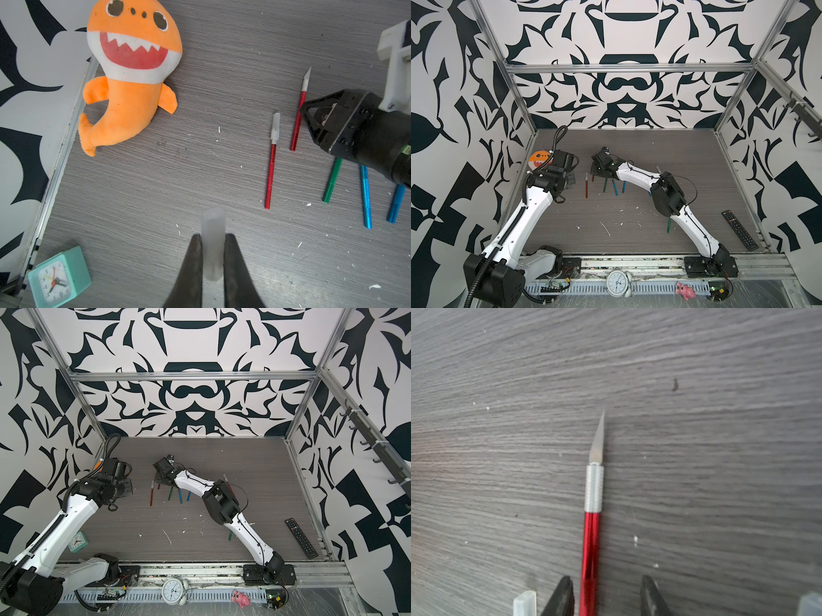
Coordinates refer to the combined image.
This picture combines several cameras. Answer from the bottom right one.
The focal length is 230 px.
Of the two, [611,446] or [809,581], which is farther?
[611,446]

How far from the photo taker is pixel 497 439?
140 millimetres

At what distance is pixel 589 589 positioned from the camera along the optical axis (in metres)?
0.101

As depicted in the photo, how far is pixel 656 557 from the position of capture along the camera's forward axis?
9.6cm

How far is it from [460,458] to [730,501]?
0.166 metres

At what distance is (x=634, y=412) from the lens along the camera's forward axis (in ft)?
0.339

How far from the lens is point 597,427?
0.110 m

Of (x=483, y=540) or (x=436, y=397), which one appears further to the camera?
(x=436, y=397)

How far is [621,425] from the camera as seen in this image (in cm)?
10.6

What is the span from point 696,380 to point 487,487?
13.1 cm

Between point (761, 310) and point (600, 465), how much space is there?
3.31 inches

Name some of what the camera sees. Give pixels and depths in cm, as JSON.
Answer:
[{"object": "uncapped red carving knife", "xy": [592, 540], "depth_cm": 10.2}]

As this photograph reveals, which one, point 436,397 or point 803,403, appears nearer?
point 803,403

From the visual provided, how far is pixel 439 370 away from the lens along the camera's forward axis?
174 millimetres

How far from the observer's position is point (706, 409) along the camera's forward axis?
9.0cm

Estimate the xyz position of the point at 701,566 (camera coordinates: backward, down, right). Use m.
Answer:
(-0.089, 0.037, 0.032)

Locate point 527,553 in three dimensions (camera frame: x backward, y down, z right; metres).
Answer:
(-0.125, 0.046, -0.049)

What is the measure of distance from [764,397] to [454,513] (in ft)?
0.612
